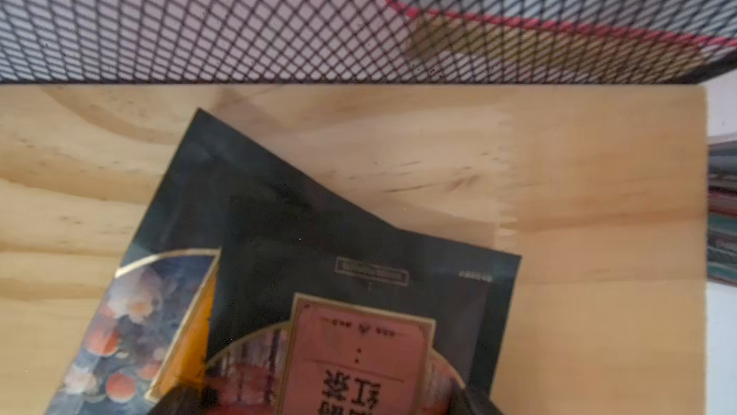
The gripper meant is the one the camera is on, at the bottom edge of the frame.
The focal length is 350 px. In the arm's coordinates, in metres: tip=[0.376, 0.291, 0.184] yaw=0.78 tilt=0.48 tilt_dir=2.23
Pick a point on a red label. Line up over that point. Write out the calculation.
Red label: pixel (357, 353)
Spot straight below the gripper: (335, 409)
Offset right in the picture ≈ 0.006 m
Offset up in the picture ≈ 0.016 m
Picture right, in the arm's axes = (cos(yaw), sin(yaw)) = (cos(0.78), sin(0.78)) = (0.711, 0.703)
Picture up, in the arm's axes = (-sin(yaw), cos(yaw)) = (-0.703, 0.711)
Move = offset right × picture right + offset up × picture up = 0.006 × (0.711, 0.703) + 0.016 × (-0.703, 0.711) = (-0.007, 0.016) m
Target = tip + move = (0.376, 0.291) + (-0.007, 0.016) = (0.369, 0.307) m
Distance to move = √((-0.007)² + 0.016²) = 0.017 m
Lined up before moving (within 0.02 m)? 0.017 < 0.02, so yes
